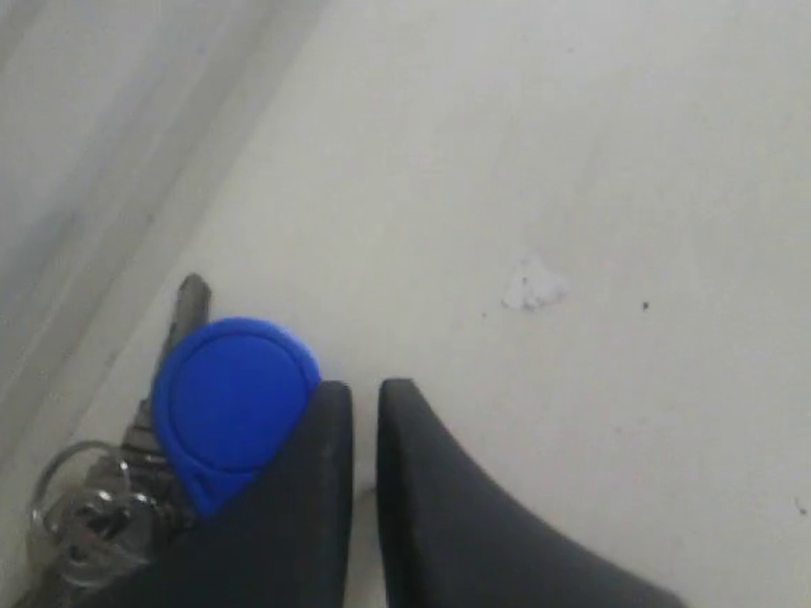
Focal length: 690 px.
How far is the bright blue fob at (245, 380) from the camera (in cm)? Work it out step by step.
Physical span ≈ 3.2 cm
Edges: (167, 459), (292, 334)
Span in pixels = sqrt((292 - 167)^2 + (459 - 334)^2) = 177 px
Depth = focal length * physical span / span in pixels = 690 * 3.2 / 177 = 12.5 cm
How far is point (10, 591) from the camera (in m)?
0.128
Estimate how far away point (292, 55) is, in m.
0.147
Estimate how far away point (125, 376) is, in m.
0.136
